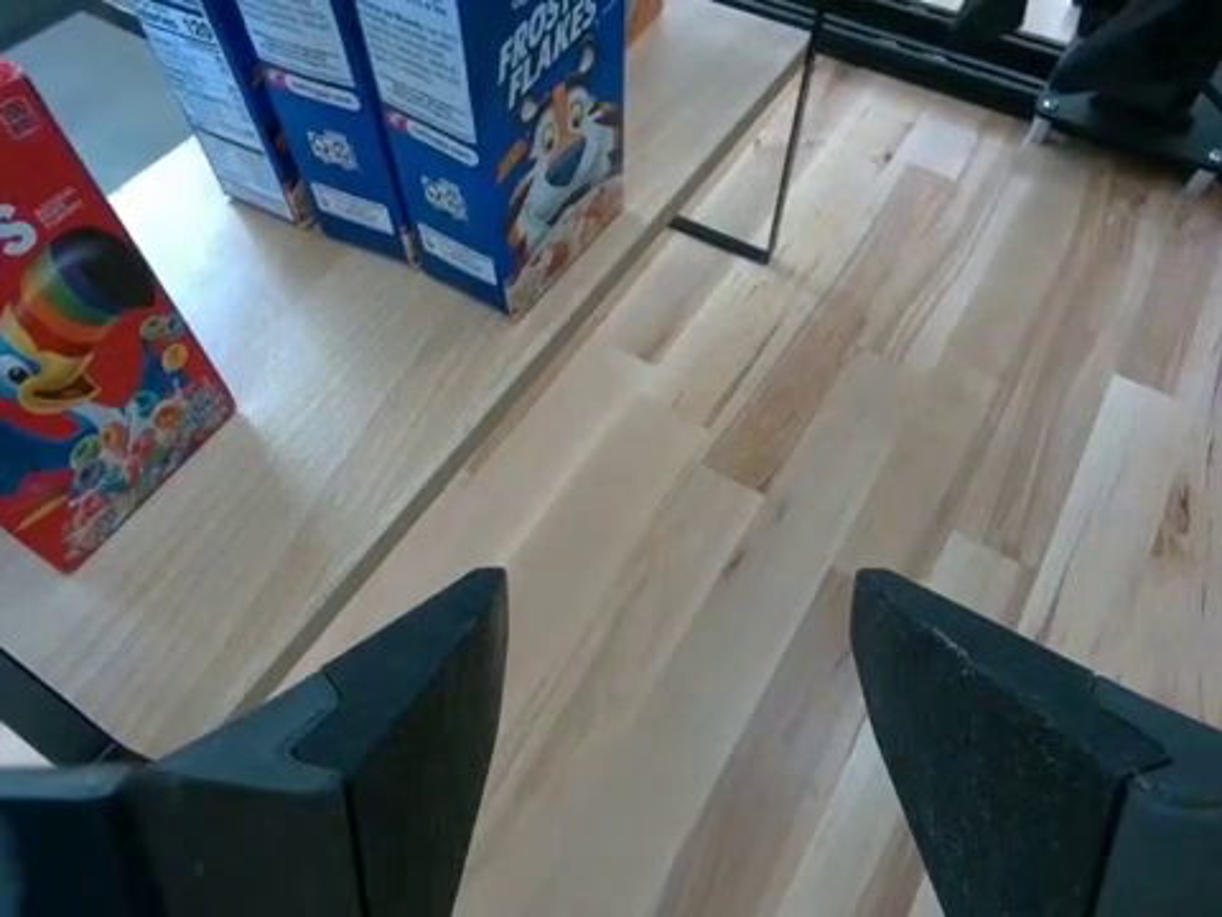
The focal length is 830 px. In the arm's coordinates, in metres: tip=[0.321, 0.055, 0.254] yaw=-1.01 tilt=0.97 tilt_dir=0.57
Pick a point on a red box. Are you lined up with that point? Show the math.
Red box: pixel (3, 360)
Going straight down, the gripper lands at: (653, 903)
Error right in the picture ≈ -0.157 m
Error up in the picture ≈ 0.086 m
Picture right, in the arm's axes = (cos(yaw), sin(yaw)) = (cos(-1.01), sin(-1.01)) = (0.532, -0.847)
Picture up, in the arm's axes = (-sin(yaw), cos(yaw)) = (0.847, 0.532)
Move = error right · picture right + error up · picture up = -0.157 · (0.532, -0.847) + 0.086 · (0.847, 0.532) = (-0.011, 0.179) m
New position = tip + move = (0.321, 0.055) + (-0.011, 0.179) = (0.310, 0.234) m
Length of the move = √((-0.011)² + 0.179²) = 0.179 m
Lined up (within 0.02 m)? 0.179 ≥ 0.02, so no
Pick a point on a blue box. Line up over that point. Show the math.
Blue box: pixel (495, 67)
Going straight down, the gripper lands at: (653, 903)
Error right in the picture ≈ -0.042 m
Error up in the picture ≈ 0.166 m
Picture right, in the arm's axes = (cos(yaw), sin(yaw)) = (cos(-1.01), sin(-1.01)) = (0.532, -0.847)
Picture up, in the arm's axes = (-sin(yaw), cos(yaw)) = (0.847, 0.532)
Move = error right · picture right + error up · picture up = -0.042 · (0.532, -0.847) + 0.166 · (0.847, 0.532) = (0.118, 0.124) m
New position = tip + move = (0.321, 0.055) + (0.118, 0.124) = (0.439, 0.179) m
Length of the move = √(0.118² + 0.124²) = 0.171 m
Already lined up (within 0.02 m)? 0.171 ≥ 0.02, so no
